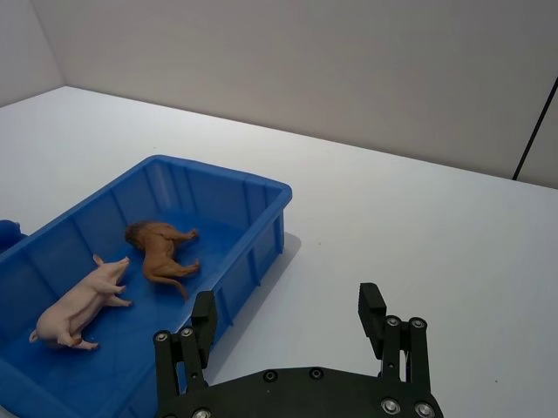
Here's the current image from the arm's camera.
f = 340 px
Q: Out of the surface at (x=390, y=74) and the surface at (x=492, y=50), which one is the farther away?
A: surface at (x=390, y=74)
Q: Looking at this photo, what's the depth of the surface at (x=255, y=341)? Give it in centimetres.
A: 28.1
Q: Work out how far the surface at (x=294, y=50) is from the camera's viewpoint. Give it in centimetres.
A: 49.7
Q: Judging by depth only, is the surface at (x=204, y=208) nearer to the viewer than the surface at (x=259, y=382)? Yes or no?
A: no
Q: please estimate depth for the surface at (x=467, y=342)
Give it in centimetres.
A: 27.2
